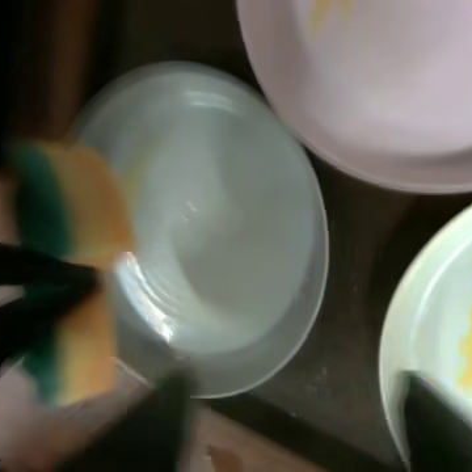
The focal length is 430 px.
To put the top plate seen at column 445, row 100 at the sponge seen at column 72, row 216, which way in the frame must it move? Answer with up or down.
down
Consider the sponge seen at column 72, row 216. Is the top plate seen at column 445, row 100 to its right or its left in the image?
right
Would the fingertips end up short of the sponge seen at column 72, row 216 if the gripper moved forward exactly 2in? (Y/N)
Y
